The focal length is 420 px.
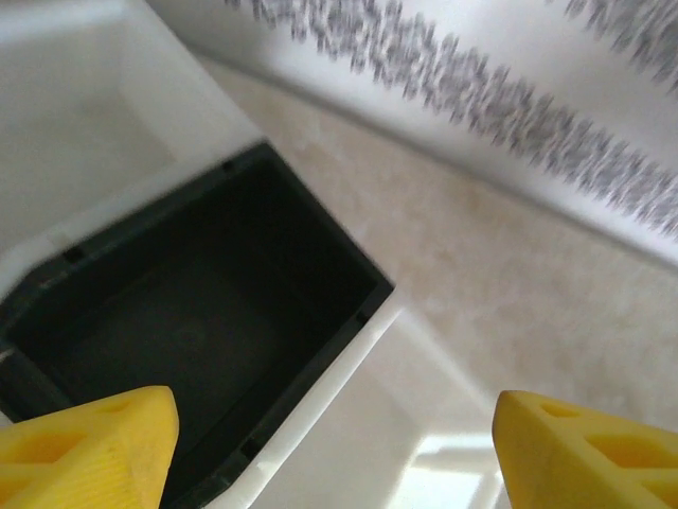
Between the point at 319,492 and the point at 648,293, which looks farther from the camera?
the point at 648,293

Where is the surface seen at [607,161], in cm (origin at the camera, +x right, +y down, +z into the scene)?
(31.0, -10.8, 46.5)

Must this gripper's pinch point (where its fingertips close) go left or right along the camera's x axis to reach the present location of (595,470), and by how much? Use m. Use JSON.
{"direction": "right", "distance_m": 0.038}

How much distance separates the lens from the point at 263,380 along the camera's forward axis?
0.889 ft

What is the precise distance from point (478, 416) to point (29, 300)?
0.25 meters

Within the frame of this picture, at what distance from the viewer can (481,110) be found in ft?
1.36

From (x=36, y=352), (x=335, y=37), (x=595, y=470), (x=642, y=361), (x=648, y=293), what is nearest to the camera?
(x=595, y=470)

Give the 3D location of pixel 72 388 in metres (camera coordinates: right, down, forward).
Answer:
(-0.140, 0.070, 0.223)

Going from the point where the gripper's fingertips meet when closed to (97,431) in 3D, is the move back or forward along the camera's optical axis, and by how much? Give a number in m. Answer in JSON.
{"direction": "back", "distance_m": 0.024}

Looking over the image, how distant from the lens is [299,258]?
27.9 cm

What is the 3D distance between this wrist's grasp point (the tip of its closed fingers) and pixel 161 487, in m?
0.04

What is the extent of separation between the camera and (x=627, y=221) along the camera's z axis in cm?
55.9

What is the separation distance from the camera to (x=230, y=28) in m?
0.35

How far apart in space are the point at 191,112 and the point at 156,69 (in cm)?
3.3

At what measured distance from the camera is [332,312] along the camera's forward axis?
0.29 meters

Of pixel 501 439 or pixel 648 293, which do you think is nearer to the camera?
pixel 501 439

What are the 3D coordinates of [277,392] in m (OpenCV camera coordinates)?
(-0.027, 0.066, 0.203)

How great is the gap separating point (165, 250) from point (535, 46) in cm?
33.9

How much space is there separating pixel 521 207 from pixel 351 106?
0.788 ft

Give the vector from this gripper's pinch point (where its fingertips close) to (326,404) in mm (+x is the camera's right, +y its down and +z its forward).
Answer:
(-3, 38, 113)

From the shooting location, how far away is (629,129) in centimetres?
42.2

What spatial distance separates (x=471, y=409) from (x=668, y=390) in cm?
39.9

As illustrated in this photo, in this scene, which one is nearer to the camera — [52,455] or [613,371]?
[52,455]

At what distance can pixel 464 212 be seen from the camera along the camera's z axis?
0.44 meters

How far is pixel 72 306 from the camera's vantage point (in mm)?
210

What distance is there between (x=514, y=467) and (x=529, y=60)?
37.6 cm

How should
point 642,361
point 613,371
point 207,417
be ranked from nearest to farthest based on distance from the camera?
point 207,417 → point 613,371 → point 642,361
